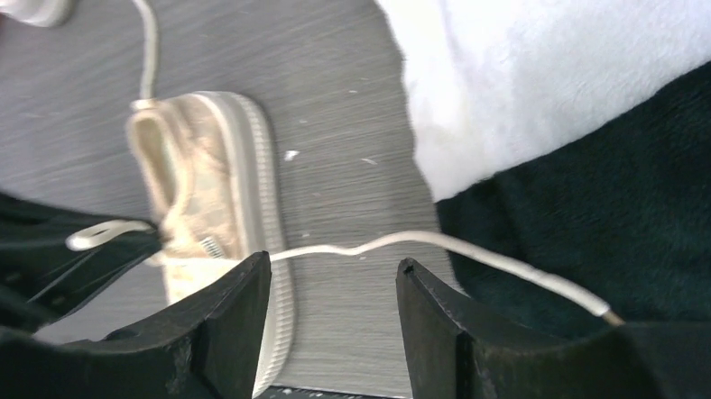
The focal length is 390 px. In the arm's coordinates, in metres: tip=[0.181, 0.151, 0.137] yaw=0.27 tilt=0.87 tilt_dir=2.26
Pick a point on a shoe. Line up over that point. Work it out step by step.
Shoe: pixel (199, 132)
Spot straight below the gripper: (417, 228)
Offset right in the picture ≈ -0.134 m
Offset up in the picture ≈ 0.064 m
Picture right, in the arm's axes = (cos(yaw), sin(yaw)) = (cos(0.27), sin(0.27)) = (0.964, 0.267)
Picture up, in the arm's axes = (-sin(yaw), cos(yaw)) = (-0.267, 0.964)
Move = offset right * picture right + offset up * picture up = -0.134 * (0.964, 0.267) + 0.064 * (-0.267, 0.964) = (-0.146, 0.026) m
Target = tip + move = (0.181, 0.151) + (-0.146, 0.026) = (0.035, 0.177) m
Distance to move = sqrt((-0.146)^2 + 0.026^2) = 0.148 m
Lined up already (within 0.02 m)? 0.148 >= 0.02, so no
